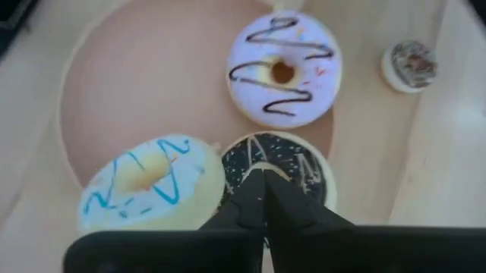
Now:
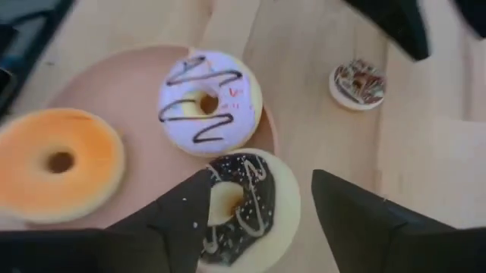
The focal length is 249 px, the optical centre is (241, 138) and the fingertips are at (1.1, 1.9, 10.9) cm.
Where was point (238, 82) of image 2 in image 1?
[328, 61]
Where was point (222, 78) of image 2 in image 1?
[311, 51]
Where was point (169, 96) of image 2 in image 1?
[246, 54]
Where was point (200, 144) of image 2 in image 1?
[270, 115]
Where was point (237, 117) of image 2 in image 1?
[316, 97]
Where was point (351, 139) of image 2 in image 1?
[391, 119]
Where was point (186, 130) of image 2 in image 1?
[257, 95]
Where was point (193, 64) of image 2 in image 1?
[281, 25]
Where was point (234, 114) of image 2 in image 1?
[314, 94]
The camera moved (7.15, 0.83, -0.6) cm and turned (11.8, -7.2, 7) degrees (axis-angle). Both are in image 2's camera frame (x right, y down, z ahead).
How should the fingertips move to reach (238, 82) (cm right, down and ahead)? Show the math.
Same point in image 1: (328, 61)
Lens distortion: small
With the camera's turn undone = (328, 61) rotated by (-11.8, 7.2, -7) degrees = (353, 100)
Shift in x = 353 - 238 = 115 px
Pixels from centre = 353 - 241 = 112 px
Depth = (focal length * move right - pixels from centre * move ahead) / shift = (249 * 7.15 - 112 * (-0.6)) / 115 = (1780.35 - (-67.2)) / 115 = 1847.55 / 115 = 16.1 cm
Right of the camera = (x - centre x) * depth / focal length = (238 - 241) * 16.1 / 249 = -0.2 cm
Down from the camera = (y - centre y) * depth / focal length = (82 - 138) * 16.1 / 249 = -3.6 cm
From the fingertips = (right, down, depth) - fingertips = (-0.2, -3.6, 16.1) - (1.1, 1.9, 10.9) = (-1.3, -5.5, 5.2) cm
Is that point where the fingertips would close? no
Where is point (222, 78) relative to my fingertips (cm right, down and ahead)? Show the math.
Same point in image 1: (311, 51)
Lens distortion: small
With the camera's turn undone = (311, 51) rotated by (-11.8, 7.2, -7) degrees = (333, 93)
Shift in x = 333 - 222 = 111 px
Pixels from centre = 333 - 241 = 92 px
Depth = (focal length * move right - pixels from centre * move ahead) / shift = (249 * 7.15 - 92 * (-0.6)) / 111 = (1780.35 - (-55.2)) / 111 = 1835.55 / 111 = 16.5 cm
Right of the camera = (x - centre x) * depth / focal length = (222 - 241) * 16.5 / 249 = -1.3 cm
Down from the camera = (y - centre y) * depth / focal length = (78 - 138) * 16.5 / 249 = -4.0 cm
From the fingertips = (right, down, depth) - fingertips = (-1.3, -4.0, 16.5) - (1.1, 1.9, 10.9) = (-2.4, -5.9, 5.6) cm
Is that point where the fingertips would close? no
